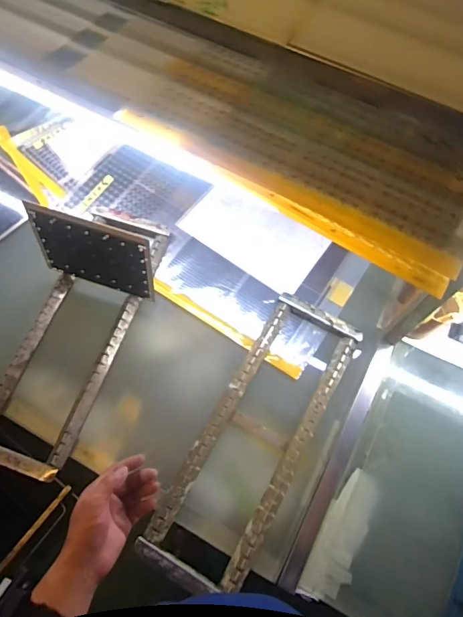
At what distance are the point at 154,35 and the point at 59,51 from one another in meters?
0.170

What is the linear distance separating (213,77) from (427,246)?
44.3cm

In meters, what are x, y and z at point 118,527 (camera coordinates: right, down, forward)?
(-0.147, 0.286, 0.547)

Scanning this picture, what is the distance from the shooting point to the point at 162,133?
640mm

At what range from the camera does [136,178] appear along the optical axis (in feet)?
3.281

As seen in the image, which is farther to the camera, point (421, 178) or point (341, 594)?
point (341, 594)

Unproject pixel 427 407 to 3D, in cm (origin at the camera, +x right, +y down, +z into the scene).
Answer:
(38.4, 19.3, 82.0)

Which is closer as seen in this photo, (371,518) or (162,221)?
(371,518)

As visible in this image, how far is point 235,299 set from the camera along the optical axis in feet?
2.935

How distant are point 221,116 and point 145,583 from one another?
0.740m

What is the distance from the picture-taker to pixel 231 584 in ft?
2.165

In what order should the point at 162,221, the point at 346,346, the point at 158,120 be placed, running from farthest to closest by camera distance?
the point at 162,221
the point at 346,346
the point at 158,120

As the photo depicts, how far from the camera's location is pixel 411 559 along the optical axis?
2.349 ft

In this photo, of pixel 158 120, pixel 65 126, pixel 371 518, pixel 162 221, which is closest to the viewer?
pixel 158 120

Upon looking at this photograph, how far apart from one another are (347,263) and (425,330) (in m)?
0.215

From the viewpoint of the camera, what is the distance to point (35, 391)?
2.659 ft

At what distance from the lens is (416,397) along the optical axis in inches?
32.40

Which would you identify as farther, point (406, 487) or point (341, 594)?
point (406, 487)

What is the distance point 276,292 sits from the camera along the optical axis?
88.8 centimetres

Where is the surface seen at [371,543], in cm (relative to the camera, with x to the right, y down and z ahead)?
(24.2, 40.6, 72.3)

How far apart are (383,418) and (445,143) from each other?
493 mm

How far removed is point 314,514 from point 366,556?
4.19 inches

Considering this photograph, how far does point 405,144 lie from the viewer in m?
0.677
